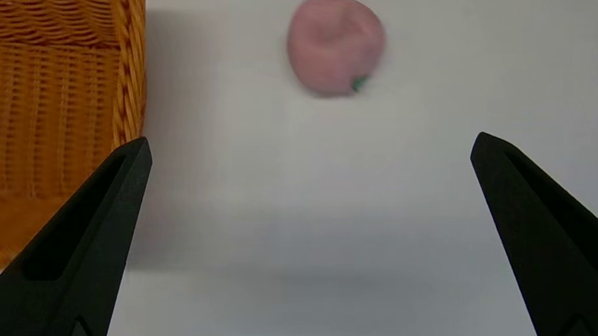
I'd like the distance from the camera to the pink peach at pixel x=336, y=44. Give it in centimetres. 28.0 cm
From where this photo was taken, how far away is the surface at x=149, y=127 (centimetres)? 32.3 cm
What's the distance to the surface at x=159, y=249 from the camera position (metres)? 0.321 m
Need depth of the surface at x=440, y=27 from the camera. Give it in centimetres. 32.5 cm
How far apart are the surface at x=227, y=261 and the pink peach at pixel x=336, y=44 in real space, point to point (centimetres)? 17.8 cm
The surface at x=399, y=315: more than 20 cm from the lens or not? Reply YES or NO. YES
